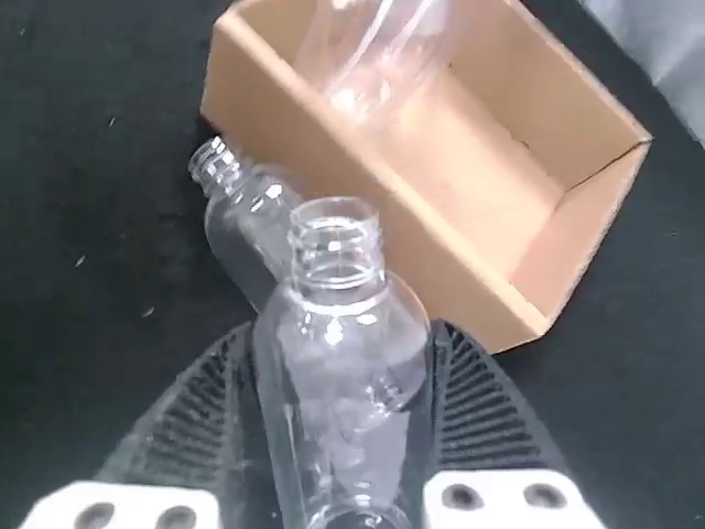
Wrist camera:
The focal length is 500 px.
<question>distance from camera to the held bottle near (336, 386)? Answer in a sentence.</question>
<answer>The held bottle near (336, 386) sits about 102 millimetres away.</answer>
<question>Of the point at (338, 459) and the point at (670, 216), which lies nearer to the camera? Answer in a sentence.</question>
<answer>The point at (338, 459) is closer to the camera.</answer>
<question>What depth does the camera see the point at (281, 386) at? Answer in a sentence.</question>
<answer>Its depth is about 108 millimetres.</answer>
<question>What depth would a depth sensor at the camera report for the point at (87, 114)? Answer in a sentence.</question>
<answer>The point at (87, 114) sits about 188 millimetres away.</answer>
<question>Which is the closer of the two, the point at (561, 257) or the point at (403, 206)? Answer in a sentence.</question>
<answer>The point at (403, 206) is closest.</answer>
